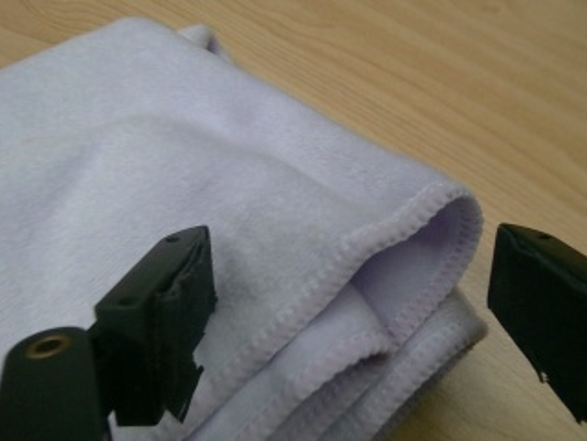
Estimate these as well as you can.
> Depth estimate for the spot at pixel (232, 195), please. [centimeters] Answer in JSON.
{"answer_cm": 10.7}
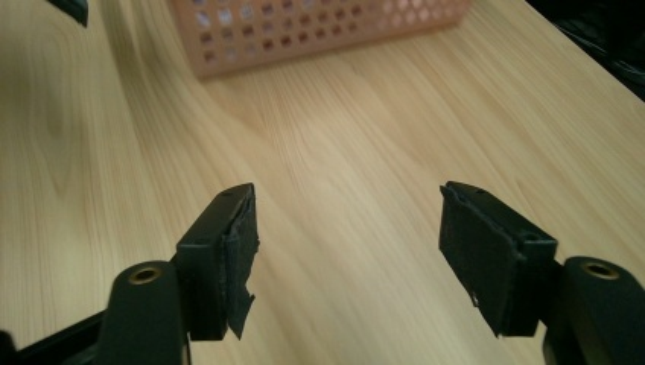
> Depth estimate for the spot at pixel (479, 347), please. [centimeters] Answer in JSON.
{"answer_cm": 18.6}
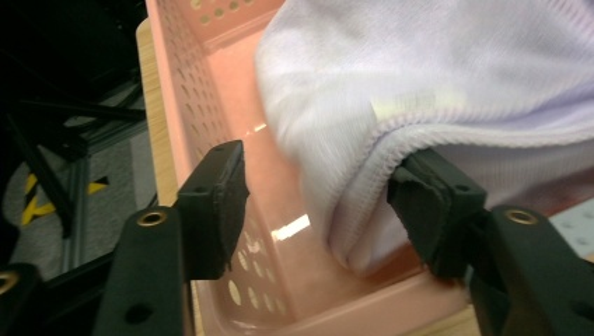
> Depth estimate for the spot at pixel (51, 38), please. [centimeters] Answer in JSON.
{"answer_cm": 111.0}
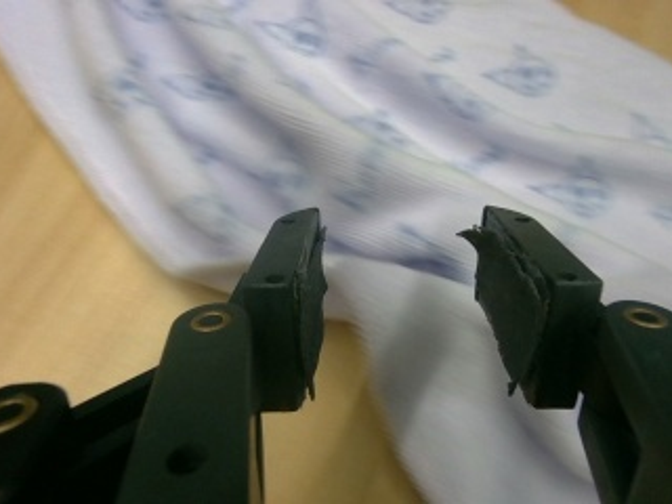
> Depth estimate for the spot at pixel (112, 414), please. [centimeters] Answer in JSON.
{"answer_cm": 6.7}
